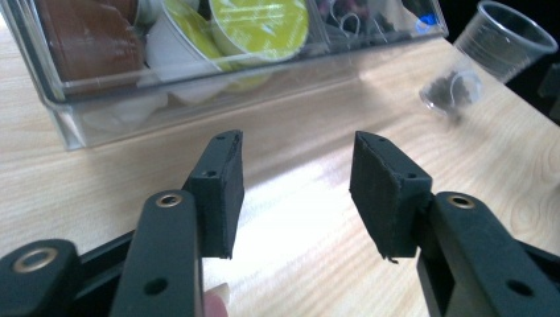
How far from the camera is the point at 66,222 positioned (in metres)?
0.144

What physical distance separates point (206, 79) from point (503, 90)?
1.379ft

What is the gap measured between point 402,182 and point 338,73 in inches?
7.73

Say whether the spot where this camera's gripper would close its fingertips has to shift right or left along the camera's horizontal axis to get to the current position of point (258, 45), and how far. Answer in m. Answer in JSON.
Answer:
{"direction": "left", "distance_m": 0.020}

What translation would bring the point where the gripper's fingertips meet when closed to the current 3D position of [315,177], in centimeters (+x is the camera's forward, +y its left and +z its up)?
(9.3, -1.5, -1.2)

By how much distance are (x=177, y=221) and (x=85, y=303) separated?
0.082ft

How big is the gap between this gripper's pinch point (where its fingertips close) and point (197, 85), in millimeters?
56

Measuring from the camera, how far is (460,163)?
0.263 meters

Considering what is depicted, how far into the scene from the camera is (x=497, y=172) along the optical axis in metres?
0.272

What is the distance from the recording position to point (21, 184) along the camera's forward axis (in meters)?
0.148

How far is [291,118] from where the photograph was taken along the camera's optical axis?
233mm

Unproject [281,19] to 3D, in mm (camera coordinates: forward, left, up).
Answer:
(145, -1, 71)

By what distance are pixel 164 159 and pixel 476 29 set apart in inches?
10.89

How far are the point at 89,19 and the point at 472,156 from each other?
311mm

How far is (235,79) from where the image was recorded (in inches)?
5.23

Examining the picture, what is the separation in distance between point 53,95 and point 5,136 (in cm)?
10.5

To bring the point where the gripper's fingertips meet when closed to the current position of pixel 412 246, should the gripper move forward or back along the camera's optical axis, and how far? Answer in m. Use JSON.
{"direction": "back", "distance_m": 0.030}

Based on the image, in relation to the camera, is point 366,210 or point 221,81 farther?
point 221,81

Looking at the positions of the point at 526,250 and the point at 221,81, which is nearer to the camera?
the point at 526,250

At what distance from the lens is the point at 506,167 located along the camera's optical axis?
0.922 feet

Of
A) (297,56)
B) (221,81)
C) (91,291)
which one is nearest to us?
(91,291)

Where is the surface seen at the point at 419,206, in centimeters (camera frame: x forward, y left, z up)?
(7.7, -3.8, -1.3)

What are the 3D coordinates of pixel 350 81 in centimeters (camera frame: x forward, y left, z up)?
(28.7, -7.1, 7.8)

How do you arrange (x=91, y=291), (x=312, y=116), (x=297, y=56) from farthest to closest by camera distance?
(x=312, y=116), (x=297, y=56), (x=91, y=291)

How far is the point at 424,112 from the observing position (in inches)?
11.53

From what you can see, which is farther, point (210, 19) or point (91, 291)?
point (210, 19)

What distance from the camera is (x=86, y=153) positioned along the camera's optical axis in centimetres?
16.7
